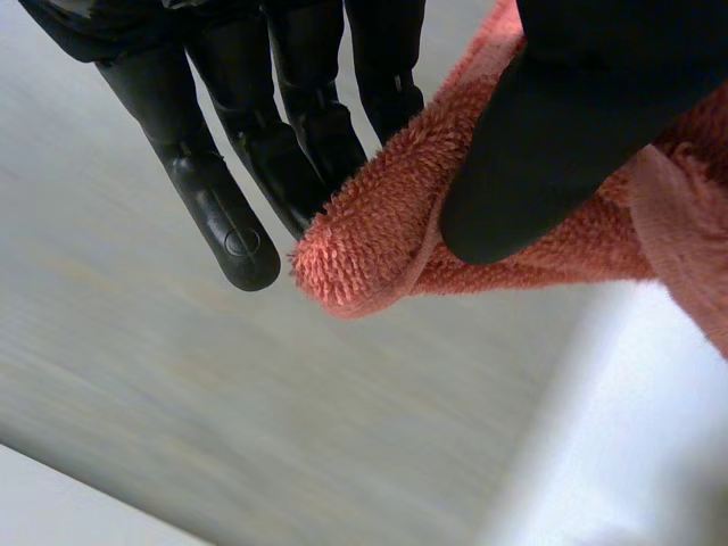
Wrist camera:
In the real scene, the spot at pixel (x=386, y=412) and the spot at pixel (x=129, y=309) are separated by 33 cm, point to point.
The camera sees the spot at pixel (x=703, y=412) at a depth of 36 cm.
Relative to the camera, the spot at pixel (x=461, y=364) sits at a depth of 53 cm.
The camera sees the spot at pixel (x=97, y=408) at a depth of 54 cm.
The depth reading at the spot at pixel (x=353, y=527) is 53 cm.
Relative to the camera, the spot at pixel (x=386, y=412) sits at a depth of 53 cm.
